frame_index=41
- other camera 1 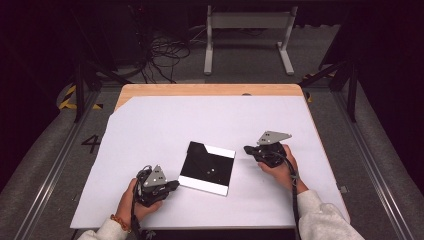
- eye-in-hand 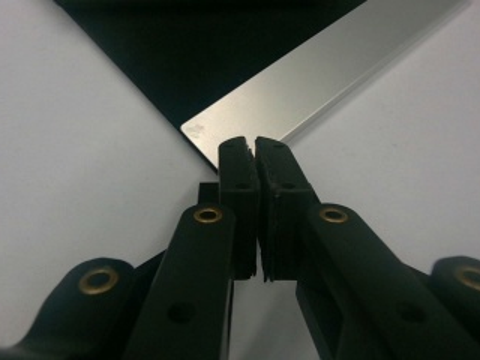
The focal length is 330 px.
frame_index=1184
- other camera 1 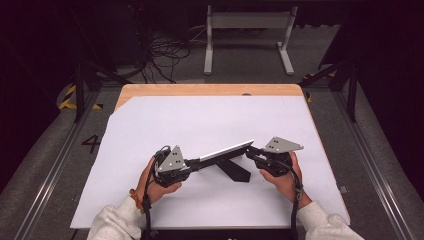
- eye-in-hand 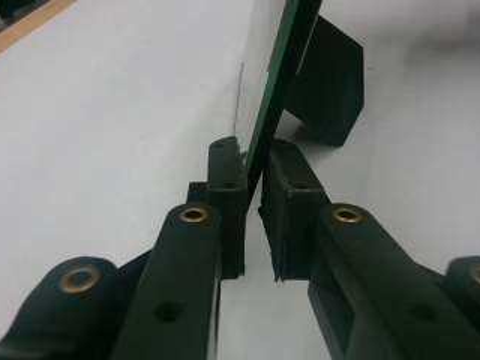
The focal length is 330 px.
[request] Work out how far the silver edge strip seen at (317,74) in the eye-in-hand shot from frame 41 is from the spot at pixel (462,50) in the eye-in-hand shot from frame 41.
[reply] The distance is about 70 mm.
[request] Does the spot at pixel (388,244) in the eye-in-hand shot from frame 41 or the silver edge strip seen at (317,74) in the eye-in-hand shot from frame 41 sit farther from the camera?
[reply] The silver edge strip seen at (317,74) in the eye-in-hand shot from frame 41 is the farther one.
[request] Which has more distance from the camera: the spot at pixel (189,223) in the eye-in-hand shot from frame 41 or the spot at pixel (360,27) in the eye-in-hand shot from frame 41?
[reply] I think the spot at pixel (360,27) in the eye-in-hand shot from frame 41.
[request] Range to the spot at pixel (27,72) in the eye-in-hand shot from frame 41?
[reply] Maybe 136 mm.
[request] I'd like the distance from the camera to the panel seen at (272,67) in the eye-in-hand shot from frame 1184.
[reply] Its depth is about 87 mm.
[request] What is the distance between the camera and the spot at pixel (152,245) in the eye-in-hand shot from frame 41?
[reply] It's roughly 106 mm from the lens.
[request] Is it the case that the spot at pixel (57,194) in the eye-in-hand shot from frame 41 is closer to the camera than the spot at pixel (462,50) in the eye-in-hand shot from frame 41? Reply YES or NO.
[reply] YES
